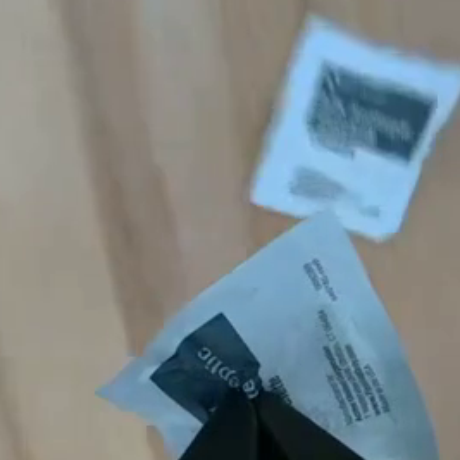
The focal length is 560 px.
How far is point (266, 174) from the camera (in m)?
0.168
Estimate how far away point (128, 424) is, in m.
0.187
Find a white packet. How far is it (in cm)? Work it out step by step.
Position in the image: (369, 99)
Opposite edges: (276, 107), (425, 158)
Span in the image = √((425 - 276)² + (158 - 107)²) = 157 px
Actual span ≈ 4.8 cm
Depth = focal length · actual span / span in the image = 560 · 4.8 / 157 = 17.1 cm
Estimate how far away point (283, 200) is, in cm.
17.0
